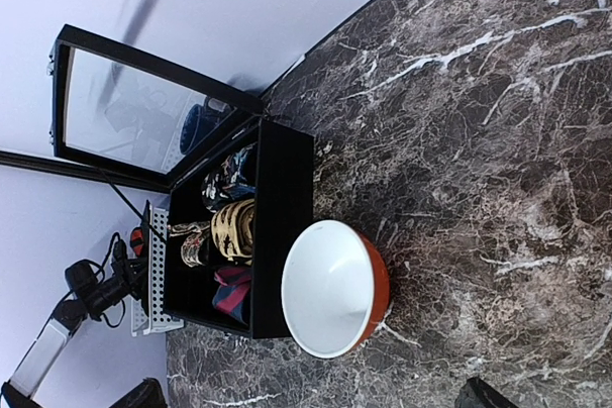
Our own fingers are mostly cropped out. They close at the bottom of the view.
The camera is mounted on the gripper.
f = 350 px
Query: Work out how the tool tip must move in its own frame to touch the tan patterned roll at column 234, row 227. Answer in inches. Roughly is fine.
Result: left: 3; down: 3; forward: 11
